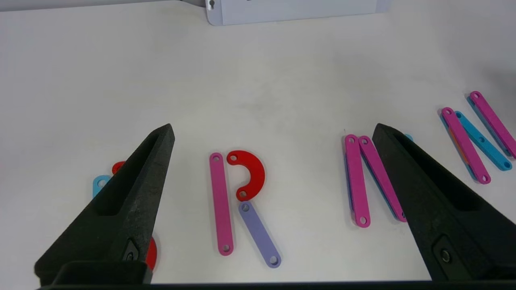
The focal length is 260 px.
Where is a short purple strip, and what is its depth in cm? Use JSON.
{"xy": [259, 234], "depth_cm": 31.8}
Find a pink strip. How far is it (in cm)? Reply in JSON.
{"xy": [221, 203], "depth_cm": 32.6}
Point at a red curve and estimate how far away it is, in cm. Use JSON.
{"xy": [259, 174], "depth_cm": 34.6}
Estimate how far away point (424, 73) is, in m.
0.463
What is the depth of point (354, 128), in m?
0.400
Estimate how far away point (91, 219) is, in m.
0.073
